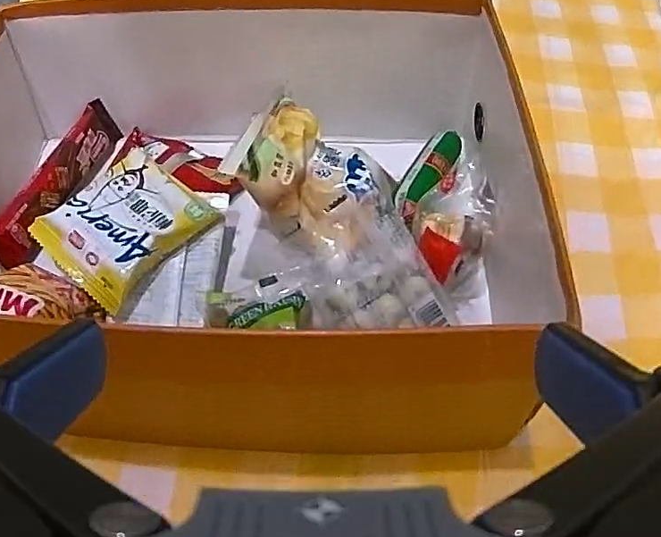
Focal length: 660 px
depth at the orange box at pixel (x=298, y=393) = 25.4 cm
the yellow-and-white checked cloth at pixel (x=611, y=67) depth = 48.0 cm
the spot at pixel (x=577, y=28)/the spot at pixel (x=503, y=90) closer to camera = the spot at pixel (x=503, y=90)
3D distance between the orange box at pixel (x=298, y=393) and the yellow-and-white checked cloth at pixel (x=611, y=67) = 38.3 cm
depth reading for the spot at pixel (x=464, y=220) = 33.9 cm
